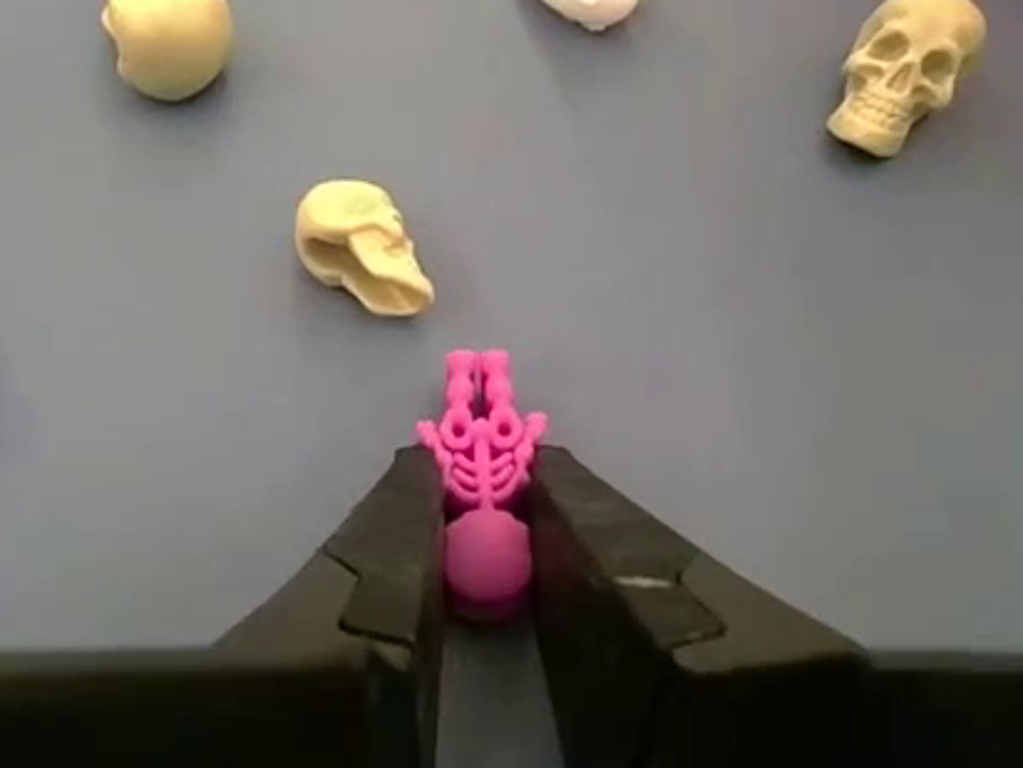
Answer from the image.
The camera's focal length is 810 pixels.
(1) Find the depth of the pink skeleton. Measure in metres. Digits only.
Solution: 0.103
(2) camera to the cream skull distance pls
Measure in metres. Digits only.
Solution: 0.117
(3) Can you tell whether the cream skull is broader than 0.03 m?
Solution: No.
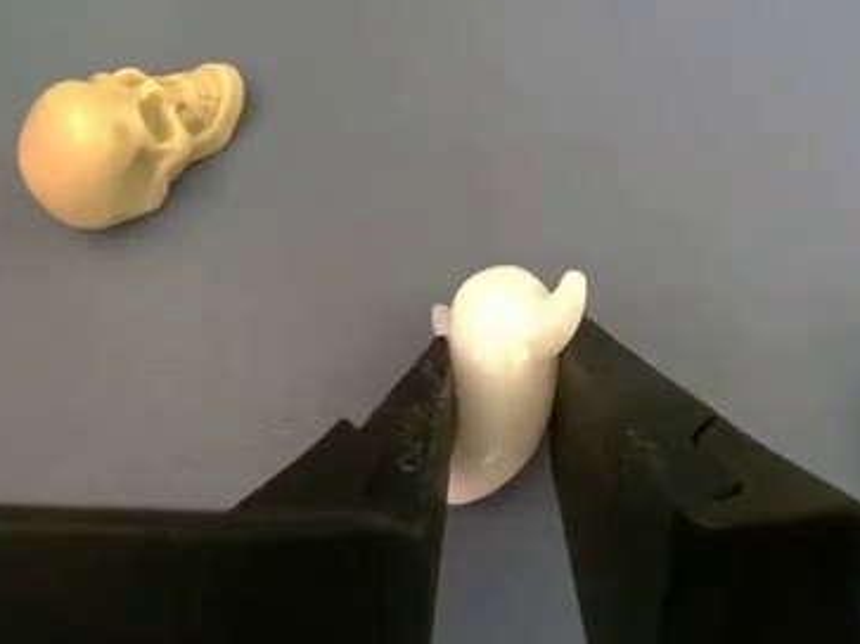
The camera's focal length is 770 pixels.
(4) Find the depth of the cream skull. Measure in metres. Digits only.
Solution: 0.108
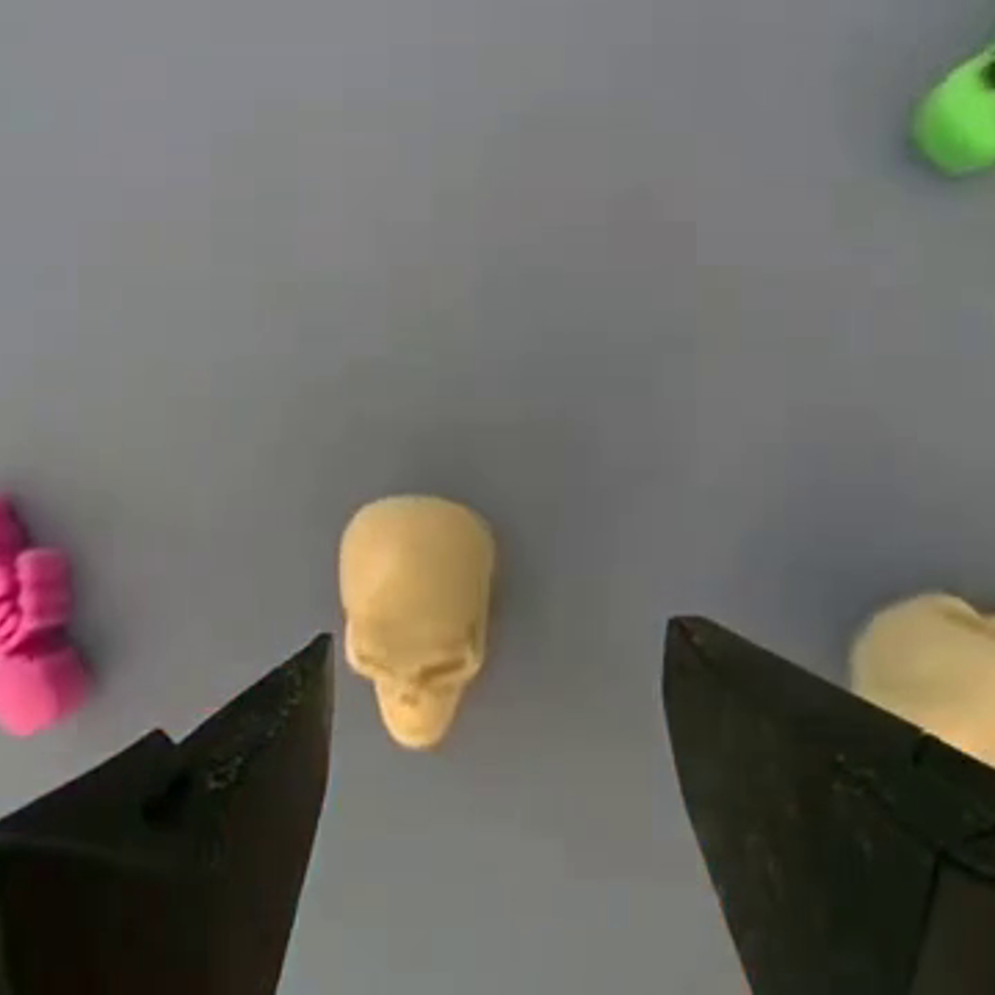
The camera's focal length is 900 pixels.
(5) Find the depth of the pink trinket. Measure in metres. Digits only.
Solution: 0.125
